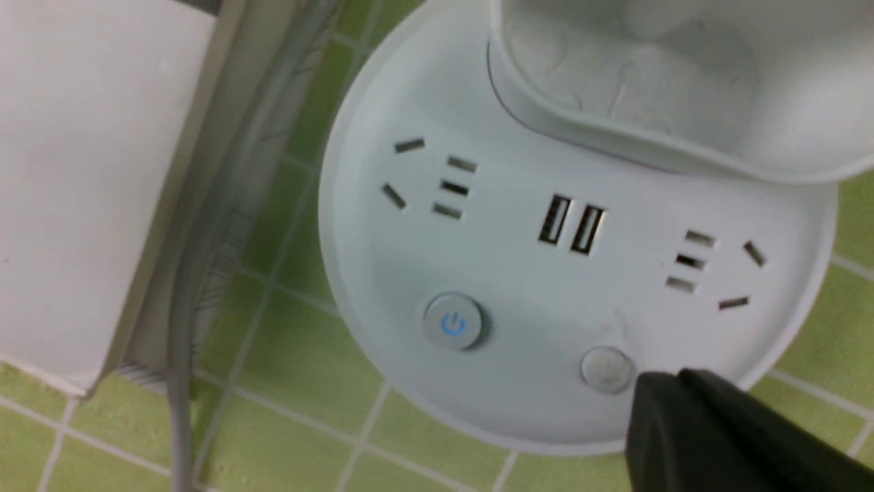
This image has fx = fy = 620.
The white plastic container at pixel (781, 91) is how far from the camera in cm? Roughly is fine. 14 centimetres.
